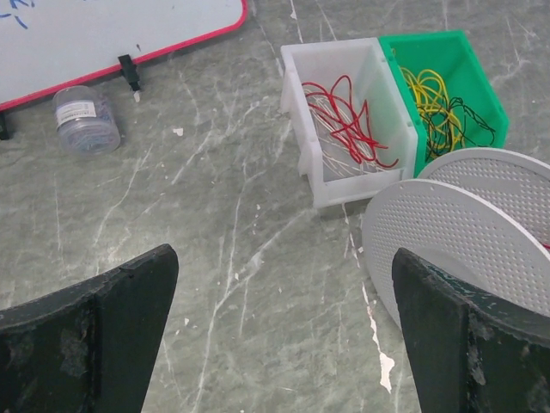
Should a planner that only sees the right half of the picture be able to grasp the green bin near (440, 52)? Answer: Yes.
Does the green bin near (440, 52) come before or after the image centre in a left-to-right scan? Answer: After.
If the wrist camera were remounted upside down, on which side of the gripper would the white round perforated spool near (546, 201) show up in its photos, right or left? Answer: Left.
